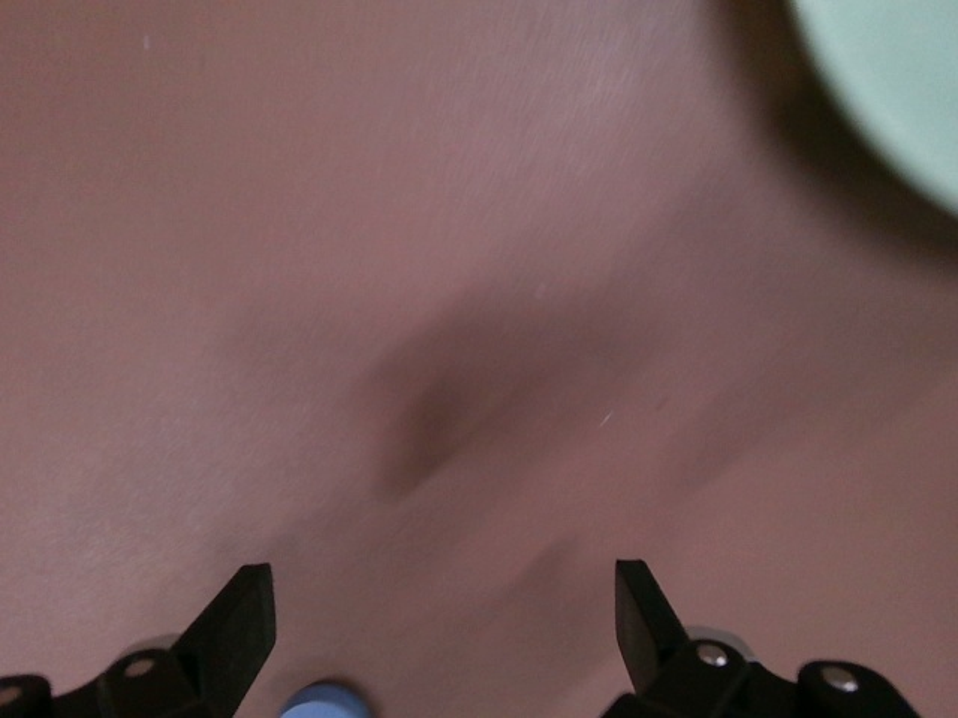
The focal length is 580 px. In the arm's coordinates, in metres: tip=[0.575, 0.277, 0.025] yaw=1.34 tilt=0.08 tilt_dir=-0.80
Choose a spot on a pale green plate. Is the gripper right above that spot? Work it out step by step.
Pale green plate: pixel (883, 53)
Going straight down, the gripper lands at: (452, 526)
Error right in the image ≈ 0.121 m
Error up in the image ≈ 0.141 m
Image right, in the arm's axes = (cos(yaw), sin(yaw)) = (cos(1.34), sin(1.34)) = (0.229, 0.973)
Image up, in the arm's axes = (-sin(yaw), cos(yaw)) = (-0.973, 0.229)
Move = error right × image right + error up × image up = 0.121 × (0.229, 0.973) + 0.141 × (-0.973, 0.229) = (-0.109, 0.150) m
Target = tip + move = (0.575, 0.277) + (-0.109, 0.150) = (0.466, 0.427) m
Distance to move = √((-0.109)² + 0.150²) = 0.185 m
Lined up (within 0.02 m)? 0.185 ≥ 0.02, so no
